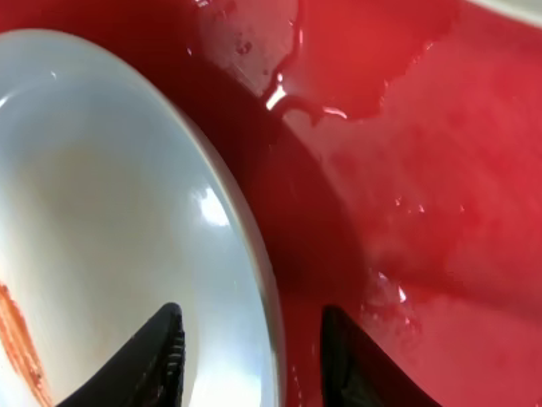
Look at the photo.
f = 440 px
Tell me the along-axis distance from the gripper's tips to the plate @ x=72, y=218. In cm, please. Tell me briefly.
Looks like 5.6 centimeters.
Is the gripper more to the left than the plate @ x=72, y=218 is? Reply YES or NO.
NO
